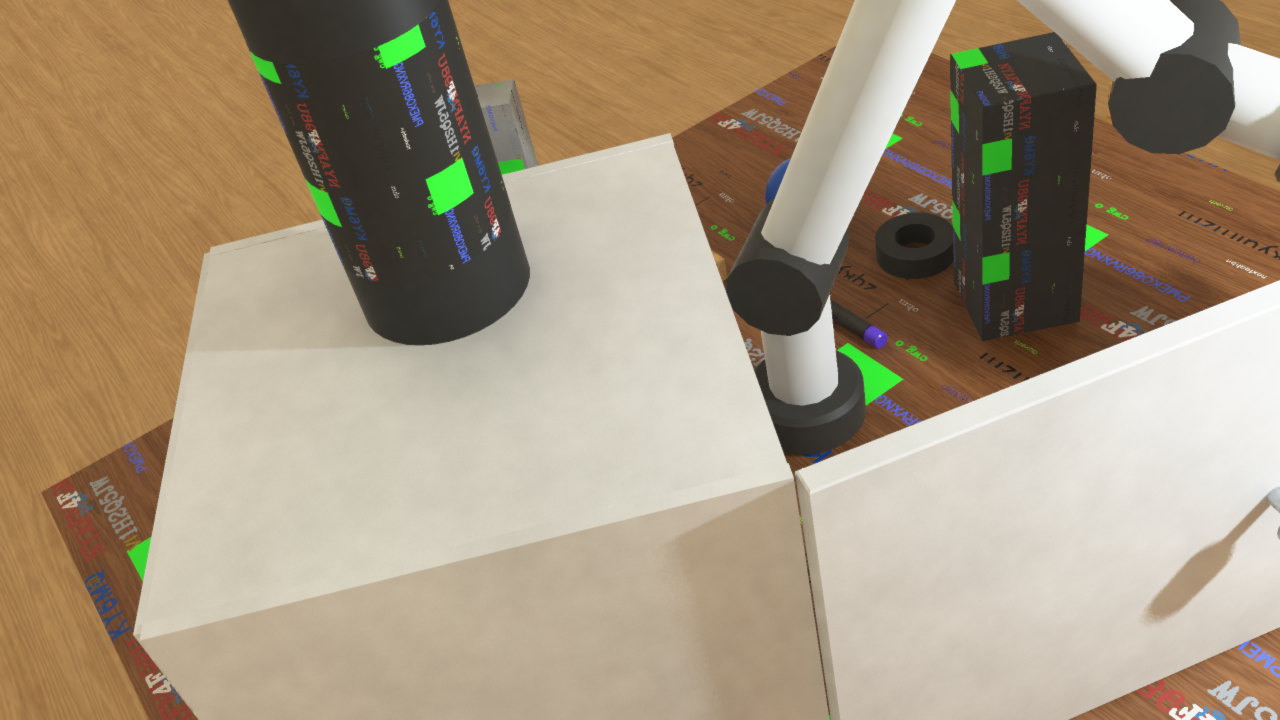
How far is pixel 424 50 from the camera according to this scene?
51.6 cm

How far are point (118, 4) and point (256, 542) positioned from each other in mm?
3474

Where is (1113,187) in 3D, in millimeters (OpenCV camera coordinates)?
(391, -143, 1017)

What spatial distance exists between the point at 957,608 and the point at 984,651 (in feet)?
0.152

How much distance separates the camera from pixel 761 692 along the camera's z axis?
23.19 inches

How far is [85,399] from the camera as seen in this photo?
2.180m

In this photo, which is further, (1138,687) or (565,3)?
(565,3)

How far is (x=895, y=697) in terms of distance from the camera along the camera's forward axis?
1.977 ft

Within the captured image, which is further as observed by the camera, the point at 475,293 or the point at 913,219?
the point at 913,219

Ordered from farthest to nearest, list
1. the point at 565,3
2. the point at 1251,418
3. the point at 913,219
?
the point at 565,3
the point at 913,219
the point at 1251,418

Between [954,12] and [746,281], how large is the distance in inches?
81.57

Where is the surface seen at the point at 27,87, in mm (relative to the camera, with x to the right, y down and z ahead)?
(-1603, -713, 3223)

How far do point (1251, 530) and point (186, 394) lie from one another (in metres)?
0.537

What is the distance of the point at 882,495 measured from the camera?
0.505m

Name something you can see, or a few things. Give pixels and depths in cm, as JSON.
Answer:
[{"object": "box", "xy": [1020, 183], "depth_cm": 82.1}]

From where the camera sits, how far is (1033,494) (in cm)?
53.9

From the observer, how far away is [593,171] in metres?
0.691

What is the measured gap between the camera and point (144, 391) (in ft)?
7.105
